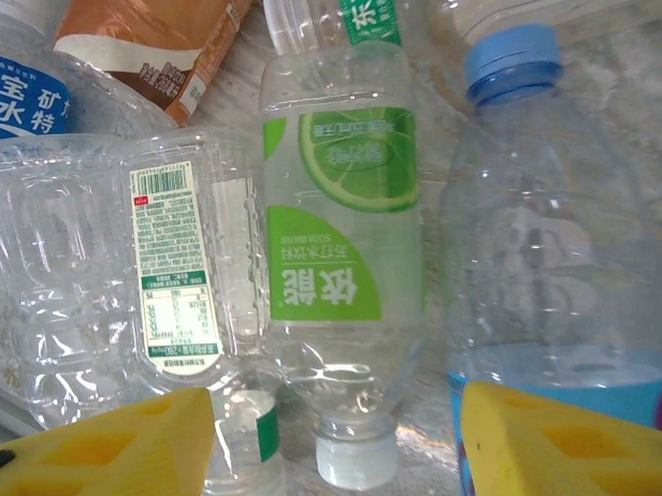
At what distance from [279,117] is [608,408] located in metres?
0.133

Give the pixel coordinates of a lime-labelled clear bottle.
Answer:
(342,236)

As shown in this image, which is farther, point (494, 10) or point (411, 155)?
point (494, 10)

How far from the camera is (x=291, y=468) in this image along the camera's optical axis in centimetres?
20.5

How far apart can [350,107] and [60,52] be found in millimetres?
117

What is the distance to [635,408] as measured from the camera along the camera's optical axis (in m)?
0.109

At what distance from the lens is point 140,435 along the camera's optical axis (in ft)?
0.226

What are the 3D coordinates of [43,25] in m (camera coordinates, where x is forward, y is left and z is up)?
(0.215, 0.148, 0.115)

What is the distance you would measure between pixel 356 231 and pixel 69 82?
0.665ft

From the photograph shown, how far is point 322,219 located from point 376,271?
0.025 meters

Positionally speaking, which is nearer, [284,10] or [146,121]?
[284,10]

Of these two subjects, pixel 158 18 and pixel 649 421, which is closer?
pixel 649 421

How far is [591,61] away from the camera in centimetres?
17.3

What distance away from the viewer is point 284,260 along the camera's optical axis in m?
0.145

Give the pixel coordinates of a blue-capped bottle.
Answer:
(546, 236)

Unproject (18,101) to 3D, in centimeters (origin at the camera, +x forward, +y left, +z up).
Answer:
(19.3, 14.5, 6.8)

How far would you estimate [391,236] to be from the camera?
0.139 m

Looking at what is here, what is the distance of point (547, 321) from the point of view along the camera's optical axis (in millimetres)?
124

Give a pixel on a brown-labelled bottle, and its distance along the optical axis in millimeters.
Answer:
[148,38], 159 millimeters

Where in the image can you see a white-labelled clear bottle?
[170,268]

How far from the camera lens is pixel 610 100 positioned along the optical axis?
17.1 cm
